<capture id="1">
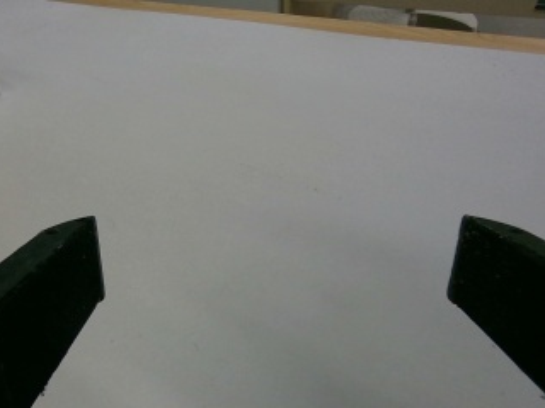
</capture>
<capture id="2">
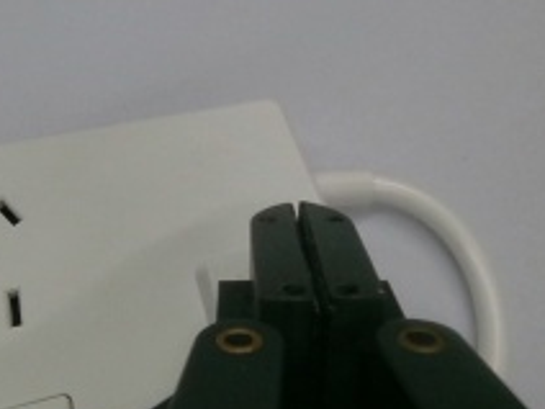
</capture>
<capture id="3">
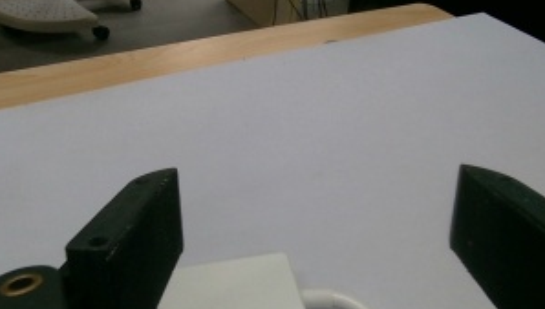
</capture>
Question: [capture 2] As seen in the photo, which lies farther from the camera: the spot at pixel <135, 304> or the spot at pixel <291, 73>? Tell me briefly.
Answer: Looks like the spot at pixel <291, 73>.

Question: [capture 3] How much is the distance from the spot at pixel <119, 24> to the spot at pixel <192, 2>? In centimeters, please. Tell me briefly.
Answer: About 41.5 centimeters, straight-line.

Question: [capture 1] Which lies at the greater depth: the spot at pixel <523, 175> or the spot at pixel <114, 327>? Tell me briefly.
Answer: The spot at pixel <523, 175>, by depth.

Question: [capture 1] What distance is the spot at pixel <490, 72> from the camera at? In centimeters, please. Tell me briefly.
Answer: Approximately 31.2 centimeters.

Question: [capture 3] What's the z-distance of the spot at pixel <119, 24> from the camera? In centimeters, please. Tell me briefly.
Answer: Approximately 177.2 centimeters.

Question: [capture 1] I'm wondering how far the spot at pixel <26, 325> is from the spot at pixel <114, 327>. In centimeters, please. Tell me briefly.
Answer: Estimated: 10.5 centimeters.

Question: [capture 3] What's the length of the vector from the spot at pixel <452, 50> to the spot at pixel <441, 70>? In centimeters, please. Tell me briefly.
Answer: Somewhere around 6.4 centimeters.

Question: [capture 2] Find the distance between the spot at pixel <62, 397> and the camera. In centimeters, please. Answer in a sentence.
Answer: I'd estimate 10.0 centimeters.

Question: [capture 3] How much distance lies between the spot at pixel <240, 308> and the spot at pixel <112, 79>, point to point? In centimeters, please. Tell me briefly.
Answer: approx 29.8 centimeters

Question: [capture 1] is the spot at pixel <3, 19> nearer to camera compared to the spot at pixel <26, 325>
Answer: no

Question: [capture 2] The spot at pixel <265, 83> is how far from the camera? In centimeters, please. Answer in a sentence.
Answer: It's roughly 18.5 centimeters from the lens.

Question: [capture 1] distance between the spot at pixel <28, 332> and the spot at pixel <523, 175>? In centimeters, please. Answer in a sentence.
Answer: The distance is about 24.8 centimeters.

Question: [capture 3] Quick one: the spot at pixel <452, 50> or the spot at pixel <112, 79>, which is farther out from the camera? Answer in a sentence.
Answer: The spot at pixel <452, 50> is the more distant one.

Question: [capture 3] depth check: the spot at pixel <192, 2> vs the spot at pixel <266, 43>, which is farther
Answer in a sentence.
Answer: The spot at pixel <192, 2> is more distant.

